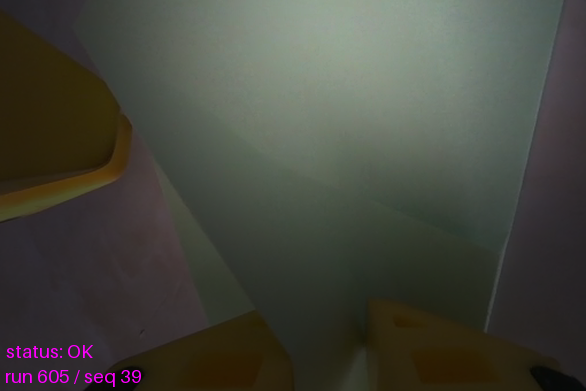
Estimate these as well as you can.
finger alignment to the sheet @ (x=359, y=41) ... right 5 mm, up 49 mm
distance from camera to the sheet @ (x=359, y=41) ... 104 mm
